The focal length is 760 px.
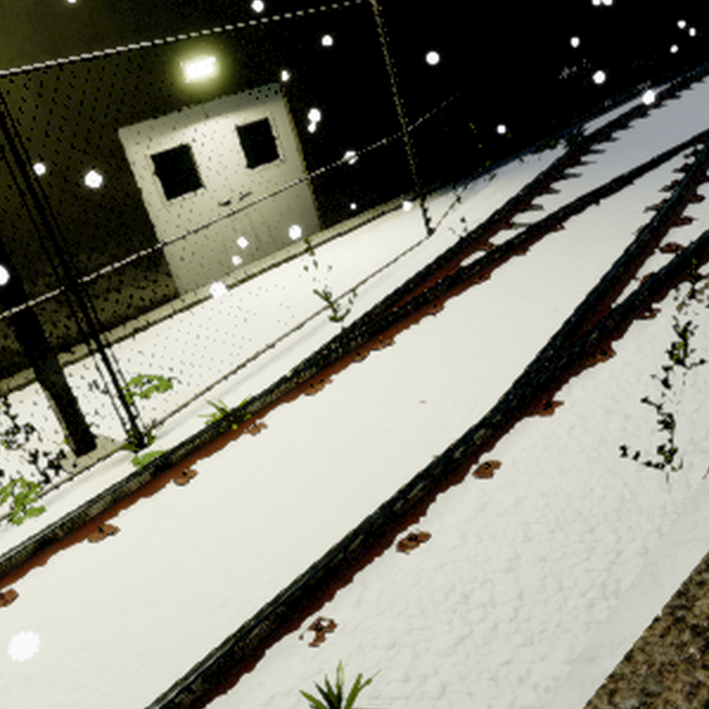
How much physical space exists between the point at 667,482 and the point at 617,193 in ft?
20.5

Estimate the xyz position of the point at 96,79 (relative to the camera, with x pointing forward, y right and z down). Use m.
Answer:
(10.38, -3.46, -3.64)

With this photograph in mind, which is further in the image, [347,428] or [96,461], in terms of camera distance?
[96,461]

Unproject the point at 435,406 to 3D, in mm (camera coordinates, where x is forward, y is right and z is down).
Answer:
(5345, 568, 388)

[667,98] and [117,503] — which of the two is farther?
[667,98]

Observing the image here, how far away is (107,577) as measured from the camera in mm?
4411

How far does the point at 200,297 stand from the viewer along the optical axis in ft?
36.6

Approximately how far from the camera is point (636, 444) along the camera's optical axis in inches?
169

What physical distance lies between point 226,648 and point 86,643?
1084 millimetres

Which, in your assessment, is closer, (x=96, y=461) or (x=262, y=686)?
(x=262, y=686)

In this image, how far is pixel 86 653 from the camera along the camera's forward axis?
3792 mm

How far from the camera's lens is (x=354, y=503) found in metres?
4.42

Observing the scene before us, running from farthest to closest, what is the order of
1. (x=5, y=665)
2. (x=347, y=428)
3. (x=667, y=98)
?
(x=667, y=98) → (x=347, y=428) → (x=5, y=665)

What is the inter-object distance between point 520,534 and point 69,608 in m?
2.55

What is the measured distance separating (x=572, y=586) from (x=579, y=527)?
424mm

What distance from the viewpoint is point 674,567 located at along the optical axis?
3.47 metres

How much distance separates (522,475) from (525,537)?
1.77 feet

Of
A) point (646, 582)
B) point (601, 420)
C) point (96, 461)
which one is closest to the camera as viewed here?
point (646, 582)

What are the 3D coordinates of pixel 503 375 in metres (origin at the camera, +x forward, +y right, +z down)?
(5.49, 1.08, 0.18)

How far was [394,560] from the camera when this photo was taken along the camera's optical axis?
12.4 feet

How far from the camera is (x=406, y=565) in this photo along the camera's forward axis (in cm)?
371

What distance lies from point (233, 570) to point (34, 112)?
793 cm

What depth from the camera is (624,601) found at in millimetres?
3363
